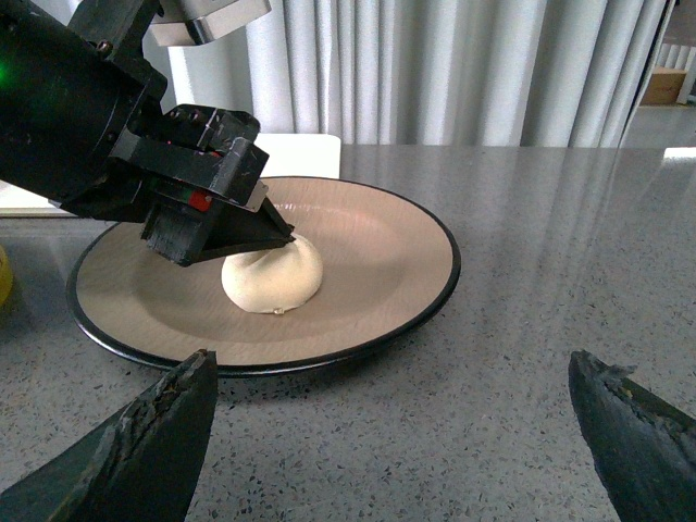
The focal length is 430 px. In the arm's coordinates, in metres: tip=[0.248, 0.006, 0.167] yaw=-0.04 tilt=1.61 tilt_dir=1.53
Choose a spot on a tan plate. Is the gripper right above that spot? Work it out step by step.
Tan plate: at (153, 310)
Going straight down, the gripper lands: below the picture
Gap right in the picture: about -0.119 m
Gap up in the picture: about 0.122 m
Picture right, in the arm's axes = (cos(yaw), sin(yaw)) = (cos(-0.04), sin(-0.04)) = (0.999, -0.040)
Picture up, in the arm's axes = (-sin(yaw), cos(yaw)) = (0.040, 0.999)
Move = gap right * picture right + gap up * picture up = -0.119 * (0.999, -0.040) + 0.122 * (0.040, 0.999) = (-0.114, 0.127) m
Target = tip + move = (0.248, 0.006) + (-0.114, 0.127) = (0.134, 0.133) m
Length of the move = sqrt((-0.114)^2 + 0.127^2) = 0.171 m
Lined up (within 0.02 m)? 0.171 >= 0.02, so no
